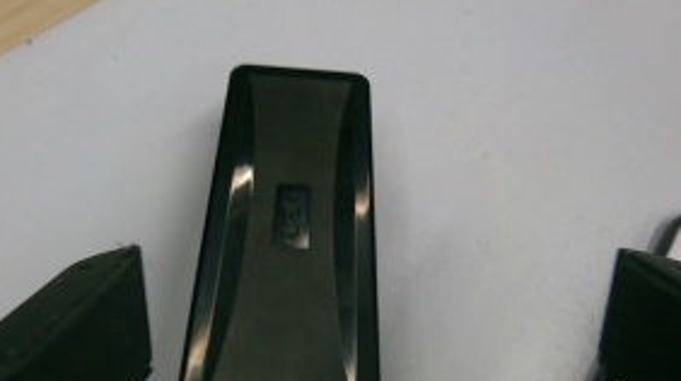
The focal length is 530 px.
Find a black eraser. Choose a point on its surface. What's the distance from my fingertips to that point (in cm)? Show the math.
Where the fingertips would meet: pixel (373, 273), depth ~ 11.4 cm
Black eraser: pixel (283, 249), depth ~ 14.6 cm
Ahead = object depth - fingertip depth = 14.6 - 11.4 = 3.2 cm
Right of the fingertips ~ -2.2 cm
Down from the fingertips ~ -0.5 cm
Straight-line distance = sqrt(ahead**2 + right**2 + down**2) = sqrt(3.2**2 + (-2.2)**2 + (-0.5)**2) = 3.9 cm
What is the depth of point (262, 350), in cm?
13.2
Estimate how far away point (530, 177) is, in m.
0.206
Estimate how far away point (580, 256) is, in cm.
18.9
